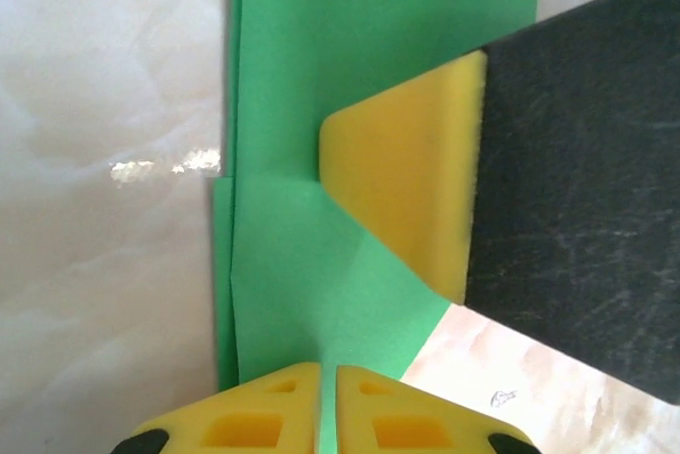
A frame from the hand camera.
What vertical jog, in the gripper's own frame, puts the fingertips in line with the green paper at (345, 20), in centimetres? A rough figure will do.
up 7
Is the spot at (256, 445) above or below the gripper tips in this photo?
below
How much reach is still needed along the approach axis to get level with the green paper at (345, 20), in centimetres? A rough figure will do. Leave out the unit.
3
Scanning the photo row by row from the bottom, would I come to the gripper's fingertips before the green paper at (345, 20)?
yes
